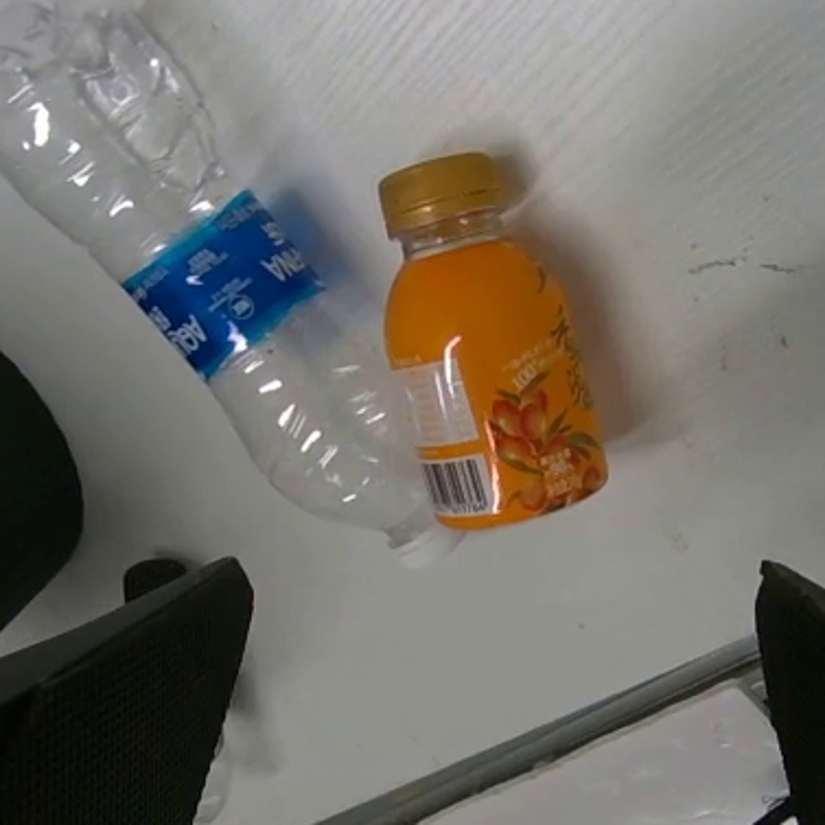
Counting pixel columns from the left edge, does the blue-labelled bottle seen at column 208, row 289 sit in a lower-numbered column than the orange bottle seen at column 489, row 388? yes
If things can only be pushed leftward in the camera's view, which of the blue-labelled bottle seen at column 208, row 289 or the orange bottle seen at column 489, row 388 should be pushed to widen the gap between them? the blue-labelled bottle
